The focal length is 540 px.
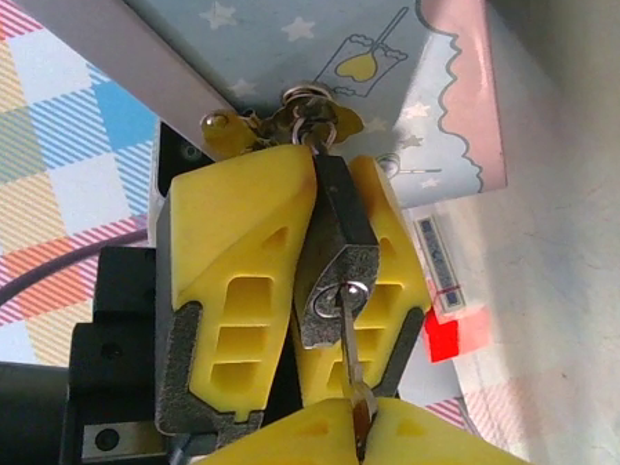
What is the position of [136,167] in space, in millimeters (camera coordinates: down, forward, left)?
(-84, 712, 222)

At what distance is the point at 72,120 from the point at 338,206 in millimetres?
696

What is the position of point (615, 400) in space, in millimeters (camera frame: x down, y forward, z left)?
(65, 201, -118)

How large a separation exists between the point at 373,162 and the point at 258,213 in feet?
0.101

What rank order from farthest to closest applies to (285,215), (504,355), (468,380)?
1. (468,380)
2. (504,355)
3. (285,215)

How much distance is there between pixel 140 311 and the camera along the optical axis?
0.163 meters

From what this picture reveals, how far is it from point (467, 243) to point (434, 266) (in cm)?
8.9

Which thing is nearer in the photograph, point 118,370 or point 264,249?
point 264,249

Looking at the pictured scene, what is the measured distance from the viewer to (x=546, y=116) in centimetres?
18.9

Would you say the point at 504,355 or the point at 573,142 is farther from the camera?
the point at 504,355

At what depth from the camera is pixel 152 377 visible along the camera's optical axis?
156 mm

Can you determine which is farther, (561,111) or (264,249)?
(561,111)

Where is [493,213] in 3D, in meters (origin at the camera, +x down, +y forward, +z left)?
(-0.011, 0.289, -0.100)

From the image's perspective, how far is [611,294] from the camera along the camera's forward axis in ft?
0.586

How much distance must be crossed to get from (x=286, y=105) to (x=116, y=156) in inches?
24.70

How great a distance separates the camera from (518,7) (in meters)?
0.184

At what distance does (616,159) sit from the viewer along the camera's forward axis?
0.150 meters

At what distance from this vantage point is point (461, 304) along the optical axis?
0.449 metres

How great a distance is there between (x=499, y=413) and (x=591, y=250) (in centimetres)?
30.1

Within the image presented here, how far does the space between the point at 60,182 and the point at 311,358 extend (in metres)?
0.680

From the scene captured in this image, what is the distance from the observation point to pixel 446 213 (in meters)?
0.418

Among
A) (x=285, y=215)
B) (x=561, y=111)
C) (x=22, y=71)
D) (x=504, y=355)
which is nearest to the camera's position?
(x=285, y=215)

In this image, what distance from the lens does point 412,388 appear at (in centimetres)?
70.9
